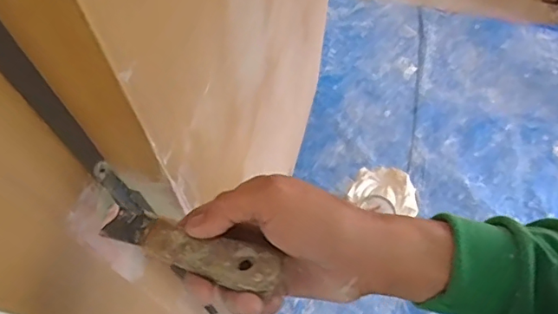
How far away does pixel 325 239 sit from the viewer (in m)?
0.295

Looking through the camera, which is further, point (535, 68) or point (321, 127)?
point (535, 68)

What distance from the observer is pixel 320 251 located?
299 millimetres

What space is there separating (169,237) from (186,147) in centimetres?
8.8

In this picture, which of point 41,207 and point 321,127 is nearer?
point 41,207

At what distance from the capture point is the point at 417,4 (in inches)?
76.17

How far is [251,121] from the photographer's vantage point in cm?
61.5

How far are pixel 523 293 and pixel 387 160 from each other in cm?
129.7

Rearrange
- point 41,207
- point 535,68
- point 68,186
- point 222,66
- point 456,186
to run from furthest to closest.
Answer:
point 535,68 > point 456,186 > point 222,66 > point 68,186 > point 41,207

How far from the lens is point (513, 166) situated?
5.300 feet

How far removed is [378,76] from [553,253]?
4.807ft

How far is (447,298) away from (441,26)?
167.6 cm

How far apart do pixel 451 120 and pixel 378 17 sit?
0.453m

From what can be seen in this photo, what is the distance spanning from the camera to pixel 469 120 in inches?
65.56

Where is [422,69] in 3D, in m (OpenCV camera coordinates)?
(0.477, -0.290, 1.729)

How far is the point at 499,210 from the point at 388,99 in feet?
1.571

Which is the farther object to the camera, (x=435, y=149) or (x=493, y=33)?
(x=493, y=33)

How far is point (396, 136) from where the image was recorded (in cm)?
163.2

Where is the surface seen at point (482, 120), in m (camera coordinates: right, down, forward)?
(0.648, -0.118, 1.660)

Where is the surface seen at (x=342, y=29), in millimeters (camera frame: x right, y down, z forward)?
(220, -438, 1794)

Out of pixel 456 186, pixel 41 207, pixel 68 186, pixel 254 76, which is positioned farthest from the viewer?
pixel 456 186

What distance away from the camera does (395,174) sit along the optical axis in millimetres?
1325

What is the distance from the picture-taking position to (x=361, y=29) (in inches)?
70.77
